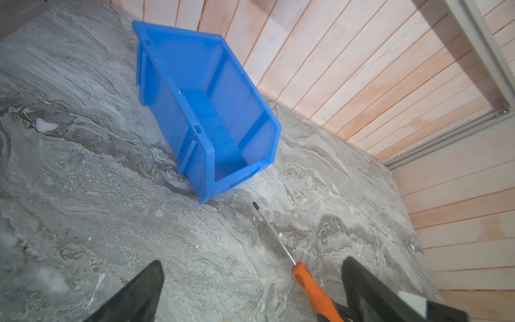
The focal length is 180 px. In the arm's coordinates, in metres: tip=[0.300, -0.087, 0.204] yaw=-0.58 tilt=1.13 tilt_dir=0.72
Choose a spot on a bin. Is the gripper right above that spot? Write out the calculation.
Bin: at (219, 123)
Spot straight below the gripper: (177, 286)
Offset right in the image ≈ 0.024 m
Offset up in the image ≈ 0.276 m
Image right, in the arm's axes = (cos(yaw), sin(yaw)) = (cos(-0.58), sin(-0.58)) = (0.836, -0.548)
Image up, in the arm's axes = (-sin(yaw), cos(yaw)) = (0.548, 0.836)
Move = offset right * image right + offset up * image up = 0.024 * (0.836, -0.548) + 0.276 * (0.548, 0.836) = (0.171, 0.218) m
New position = tip + move = (0.300, -0.087) + (0.171, 0.218) = (0.471, 0.131) m
Distance to move = sqrt(0.171^2 + 0.218^2) = 0.277 m
Lined up (within 0.02 m)? 0.277 >= 0.02, so no
